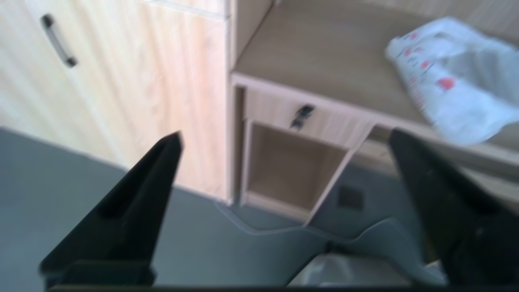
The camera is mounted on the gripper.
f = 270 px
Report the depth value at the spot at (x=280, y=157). 113.4 cm
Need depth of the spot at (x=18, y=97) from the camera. 89.9 cm
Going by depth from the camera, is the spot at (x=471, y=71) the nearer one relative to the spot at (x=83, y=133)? yes
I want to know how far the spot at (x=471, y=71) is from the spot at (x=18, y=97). 133.8 cm
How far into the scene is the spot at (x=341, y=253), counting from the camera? 104.4 cm
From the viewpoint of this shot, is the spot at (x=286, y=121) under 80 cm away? yes
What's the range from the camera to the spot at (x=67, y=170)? 112.9 cm
